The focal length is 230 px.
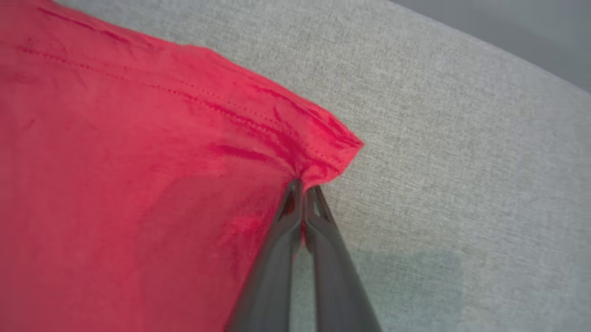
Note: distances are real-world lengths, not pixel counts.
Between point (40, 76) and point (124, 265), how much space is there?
9.5 centimetres

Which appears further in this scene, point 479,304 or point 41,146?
point 479,304

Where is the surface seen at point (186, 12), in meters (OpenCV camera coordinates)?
(-0.056, -0.080, 0.116)

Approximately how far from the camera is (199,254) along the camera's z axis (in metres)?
0.100

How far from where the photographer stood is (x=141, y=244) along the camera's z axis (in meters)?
0.101

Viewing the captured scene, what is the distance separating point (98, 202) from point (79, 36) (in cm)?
7.9

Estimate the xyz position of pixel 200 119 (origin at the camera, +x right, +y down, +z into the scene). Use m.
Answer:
(-0.043, -0.021, 0.105)

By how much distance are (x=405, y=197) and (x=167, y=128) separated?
0.404ft

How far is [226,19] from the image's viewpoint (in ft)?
0.393

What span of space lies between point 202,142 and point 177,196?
1.06 inches

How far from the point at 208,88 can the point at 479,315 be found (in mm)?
188

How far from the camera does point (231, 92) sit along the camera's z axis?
4.18 inches

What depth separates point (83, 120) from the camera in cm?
10.0

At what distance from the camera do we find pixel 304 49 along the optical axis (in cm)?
12.4

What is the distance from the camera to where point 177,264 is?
10.0 centimetres

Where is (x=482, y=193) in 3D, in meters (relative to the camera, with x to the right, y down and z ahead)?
(0.107, 0.016, 0.125)

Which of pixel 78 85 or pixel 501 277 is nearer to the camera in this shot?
pixel 78 85

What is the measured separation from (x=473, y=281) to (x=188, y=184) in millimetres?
157

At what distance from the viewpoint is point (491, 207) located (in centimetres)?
12.6

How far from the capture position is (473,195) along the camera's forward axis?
125 mm
